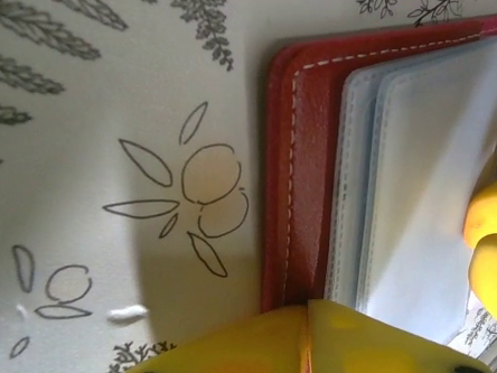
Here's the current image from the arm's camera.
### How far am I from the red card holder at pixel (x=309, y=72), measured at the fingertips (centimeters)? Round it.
roughly 5 centimeters

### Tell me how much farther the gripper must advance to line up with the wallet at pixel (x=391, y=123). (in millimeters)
10 millimeters.

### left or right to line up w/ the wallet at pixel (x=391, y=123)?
My answer: right.

